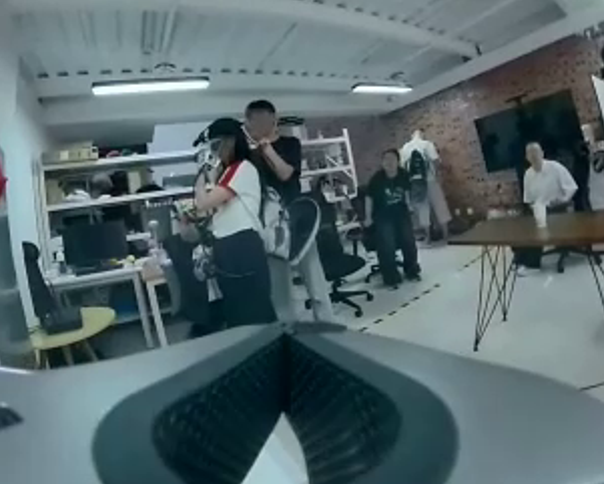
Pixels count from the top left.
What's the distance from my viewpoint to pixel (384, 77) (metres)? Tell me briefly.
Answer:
Its depth is about 4.52 m.
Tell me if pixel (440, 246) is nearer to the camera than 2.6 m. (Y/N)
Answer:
N
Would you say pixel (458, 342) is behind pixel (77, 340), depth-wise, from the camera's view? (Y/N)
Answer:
Y
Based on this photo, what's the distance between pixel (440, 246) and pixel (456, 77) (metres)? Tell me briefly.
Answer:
2.68 m
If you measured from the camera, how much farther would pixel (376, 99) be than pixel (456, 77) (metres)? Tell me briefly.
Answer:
Close to 1.00 m.
